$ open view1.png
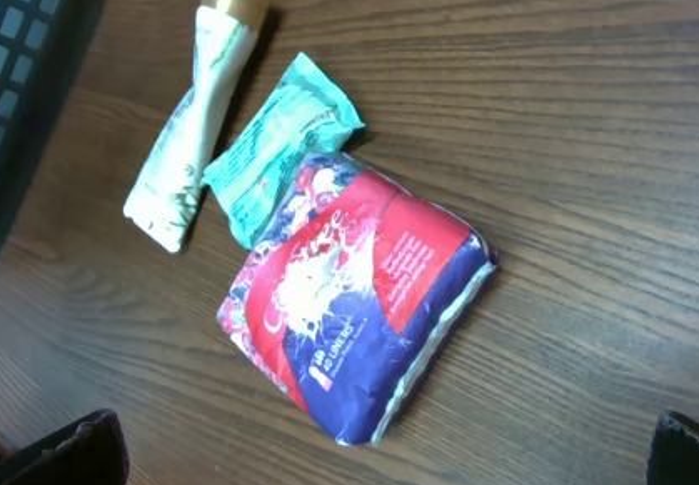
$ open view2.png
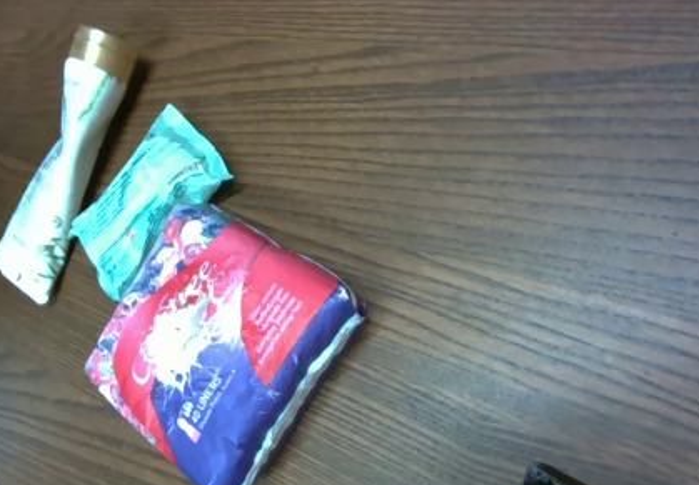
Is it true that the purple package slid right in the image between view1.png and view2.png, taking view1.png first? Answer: No
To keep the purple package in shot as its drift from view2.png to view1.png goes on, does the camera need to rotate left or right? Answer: Right
